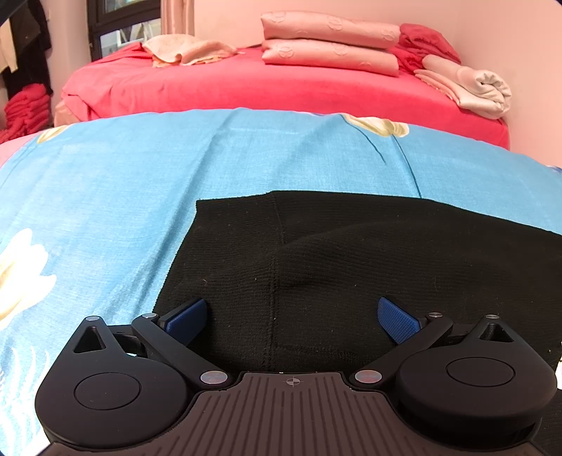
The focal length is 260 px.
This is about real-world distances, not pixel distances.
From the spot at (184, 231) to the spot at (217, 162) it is 9.9 cm.
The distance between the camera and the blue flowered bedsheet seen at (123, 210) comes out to 21.8 cm.
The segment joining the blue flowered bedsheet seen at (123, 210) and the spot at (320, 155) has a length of 21.6 cm.
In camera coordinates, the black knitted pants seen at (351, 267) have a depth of 15.7 cm.
